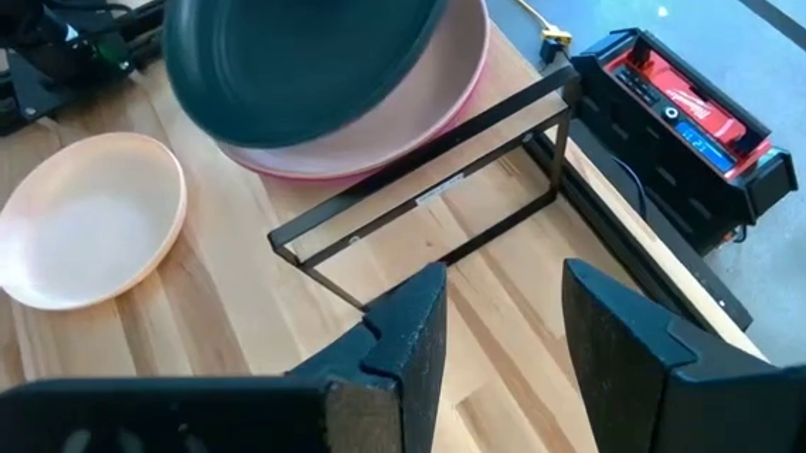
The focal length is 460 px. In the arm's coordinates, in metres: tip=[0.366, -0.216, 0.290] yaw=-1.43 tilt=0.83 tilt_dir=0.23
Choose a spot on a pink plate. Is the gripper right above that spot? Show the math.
Pink plate: at (424, 84)
Where the gripper would land: (510, 389)
Gap right in the picture ≈ -0.046 m
Gap up in the picture ≈ 0.164 m
Picture right, in the arm's axes = (cos(yaw), sin(yaw)) = (cos(-1.43), sin(-1.43)) = (0.140, -0.990)
Picture up, in the arm's axes = (-sin(yaw), cos(yaw)) = (0.990, 0.140)
Move = gap right × picture right + gap up × picture up = -0.046 × (0.140, -0.990) + 0.164 × (0.990, 0.140) = (0.156, 0.069) m
Target = tip + move = (0.366, -0.216) + (0.156, 0.069) = (0.522, -0.147) m
Length of the move = √(0.156² + 0.069²) = 0.171 m
Lined up (within 0.02 m)? 0.171 ≥ 0.02, so no
